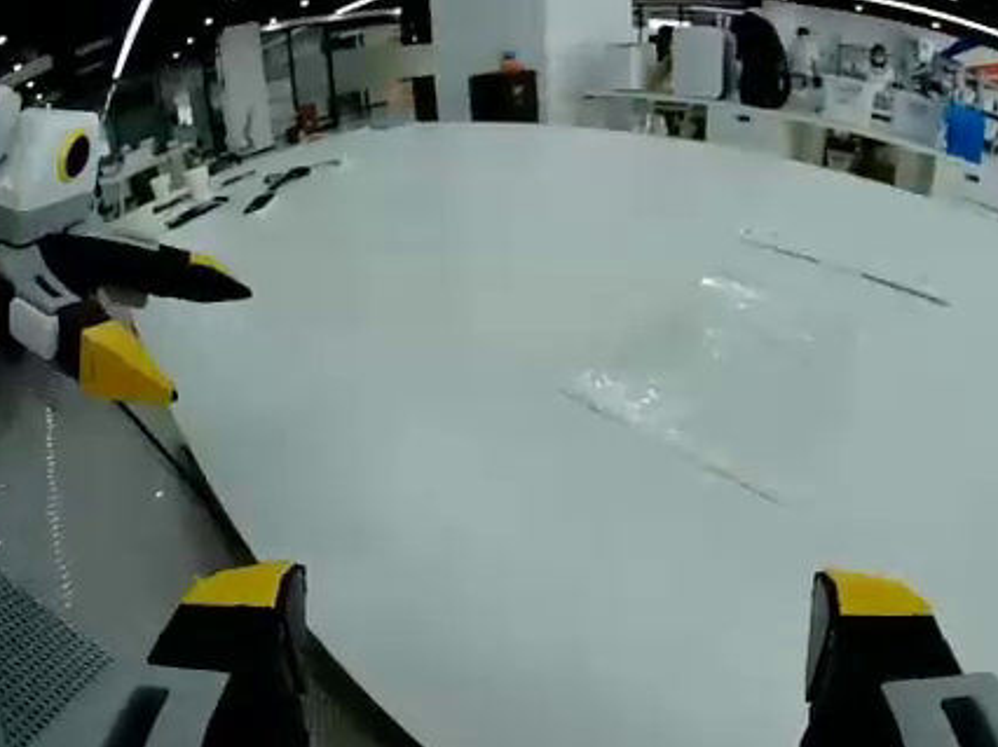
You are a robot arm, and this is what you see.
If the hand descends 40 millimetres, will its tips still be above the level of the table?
yes
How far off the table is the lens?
about 209 millimetres
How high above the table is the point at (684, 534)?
about 0 millimetres
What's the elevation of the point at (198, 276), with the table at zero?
about 118 millimetres
